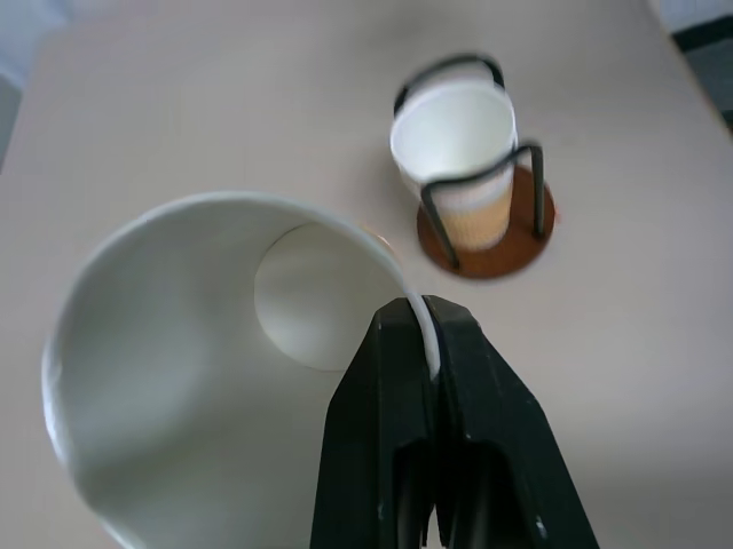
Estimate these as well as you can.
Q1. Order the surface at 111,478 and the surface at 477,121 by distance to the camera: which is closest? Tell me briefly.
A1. The surface at 111,478, I think.

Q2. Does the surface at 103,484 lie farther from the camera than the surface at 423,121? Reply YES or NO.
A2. NO

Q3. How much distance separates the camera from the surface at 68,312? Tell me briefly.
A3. Estimated at 0.073 meters.

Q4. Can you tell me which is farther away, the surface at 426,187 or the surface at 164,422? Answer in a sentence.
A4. That would be the surface at 426,187.

